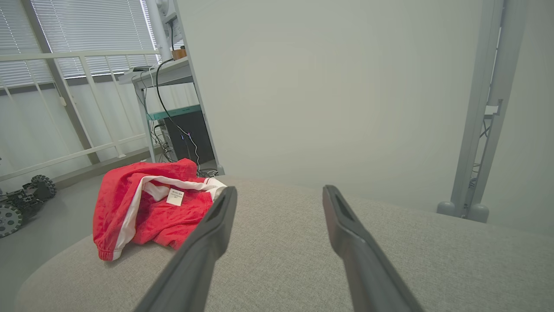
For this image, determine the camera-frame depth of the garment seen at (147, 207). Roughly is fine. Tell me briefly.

Somewhere near 0.37 m.

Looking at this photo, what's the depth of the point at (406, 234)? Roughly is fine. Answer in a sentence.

I'd estimate 0.30 m.

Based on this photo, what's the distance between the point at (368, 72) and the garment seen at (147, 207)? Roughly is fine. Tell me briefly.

~0.59 m

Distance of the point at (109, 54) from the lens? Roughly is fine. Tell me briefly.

Somewhere near 2.13 m.

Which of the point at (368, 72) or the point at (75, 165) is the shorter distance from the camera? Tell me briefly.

The point at (368, 72), it seems.

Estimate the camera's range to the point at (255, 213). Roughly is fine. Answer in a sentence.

It's roughly 0.39 m from the lens.

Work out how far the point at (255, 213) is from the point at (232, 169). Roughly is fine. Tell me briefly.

Straight line: 0.70 m.

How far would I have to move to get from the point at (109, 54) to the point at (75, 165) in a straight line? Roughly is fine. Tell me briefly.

Somewhere around 1.22 m.

